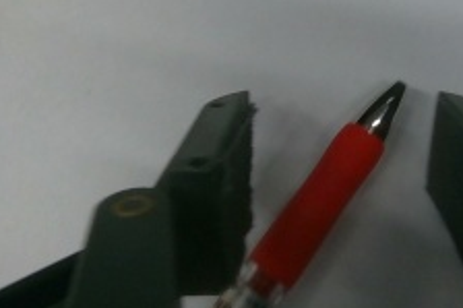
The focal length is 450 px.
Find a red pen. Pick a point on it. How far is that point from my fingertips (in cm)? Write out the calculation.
Where the fingertips would meet: pixel (332, 131), depth ~ 11.2 cm
Red pen: pixel (278, 261), depth ~ 10.0 cm
Forward = object depth - fingertip depth = 10.0 - 11.2 = -1.2 cm
Right of the fingertips ~ -1.3 cm
Down from the fingertips ~ 2.8 cm
Straight-line distance = sqrt(forward**2 + right**2 + down**2) = sqrt((-1.2)**2 + (-1.3)**2 + 2.8**2) = 3.3 cm
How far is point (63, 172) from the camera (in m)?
0.119
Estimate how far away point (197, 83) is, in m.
0.125
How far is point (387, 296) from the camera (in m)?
0.105
